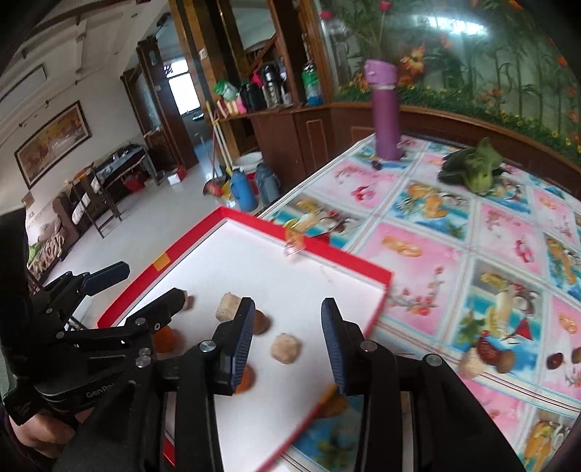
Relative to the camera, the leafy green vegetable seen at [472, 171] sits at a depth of 27cm.
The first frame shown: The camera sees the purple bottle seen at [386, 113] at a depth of 37cm.
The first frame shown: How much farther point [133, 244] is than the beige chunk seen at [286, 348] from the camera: 173cm.
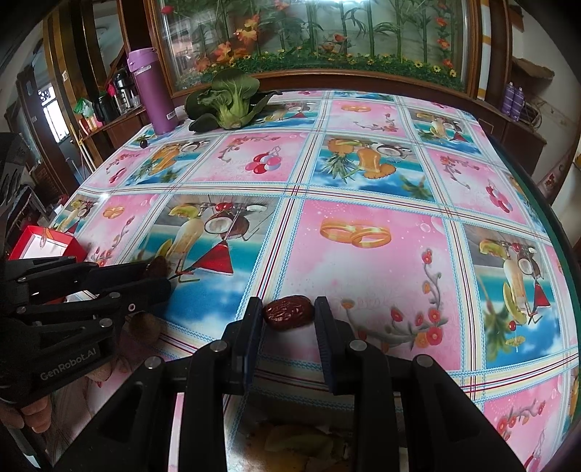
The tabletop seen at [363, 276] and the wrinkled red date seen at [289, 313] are 6cm apart.
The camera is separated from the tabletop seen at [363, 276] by 14cm.
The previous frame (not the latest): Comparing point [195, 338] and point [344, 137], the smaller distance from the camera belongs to point [195, 338].
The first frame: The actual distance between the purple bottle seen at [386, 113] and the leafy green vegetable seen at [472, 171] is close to 21cm.
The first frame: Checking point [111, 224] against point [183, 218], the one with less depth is point [183, 218].
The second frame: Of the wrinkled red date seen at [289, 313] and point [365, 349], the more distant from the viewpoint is the wrinkled red date seen at [289, 313].
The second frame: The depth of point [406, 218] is 17cm.
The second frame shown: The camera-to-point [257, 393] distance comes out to 10cm.
